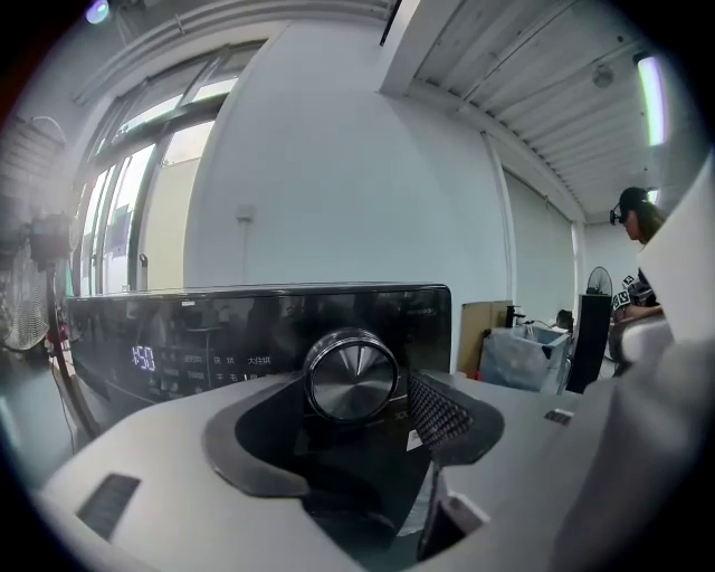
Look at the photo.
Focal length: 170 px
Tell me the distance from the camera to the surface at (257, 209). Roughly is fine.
76 cm
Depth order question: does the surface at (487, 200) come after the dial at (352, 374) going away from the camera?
Yep
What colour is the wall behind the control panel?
White
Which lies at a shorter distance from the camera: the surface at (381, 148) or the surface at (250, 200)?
The surface at (250, 200)
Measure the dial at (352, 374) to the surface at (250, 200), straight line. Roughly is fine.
100 cm
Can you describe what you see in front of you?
My gripper is at the round knob of a black appliance control panel with a lit display, in a white-walled room with windows on the left and a person wearing a cap on the right.
